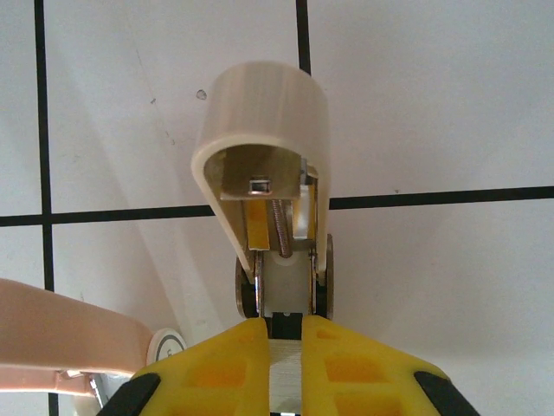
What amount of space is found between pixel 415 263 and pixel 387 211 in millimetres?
19

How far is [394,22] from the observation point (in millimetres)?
115

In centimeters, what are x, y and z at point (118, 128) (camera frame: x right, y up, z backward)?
(-5.8, 3.1, -12.5)

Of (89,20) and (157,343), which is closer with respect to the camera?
(157,343)

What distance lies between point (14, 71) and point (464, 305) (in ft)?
0.605

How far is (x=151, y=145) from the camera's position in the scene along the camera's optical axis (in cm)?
12.4

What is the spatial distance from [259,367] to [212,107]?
4.9 cm

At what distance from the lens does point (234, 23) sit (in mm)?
121

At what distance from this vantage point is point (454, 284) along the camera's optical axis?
112 millimetres

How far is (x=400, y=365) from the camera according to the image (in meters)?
0.065

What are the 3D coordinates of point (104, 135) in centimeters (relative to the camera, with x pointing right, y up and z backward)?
(-6.4, 2.8, -12.6)

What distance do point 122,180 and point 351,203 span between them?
8.3 centimetres

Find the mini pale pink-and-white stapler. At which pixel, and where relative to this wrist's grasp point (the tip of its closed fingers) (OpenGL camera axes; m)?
(264, 130), offset (-0.004, 0.046, 0.045)

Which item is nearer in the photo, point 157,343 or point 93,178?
point 157,343

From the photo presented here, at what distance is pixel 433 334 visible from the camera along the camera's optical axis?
4.43 inches

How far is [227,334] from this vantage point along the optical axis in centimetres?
8.0

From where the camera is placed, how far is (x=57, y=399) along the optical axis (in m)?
0.127
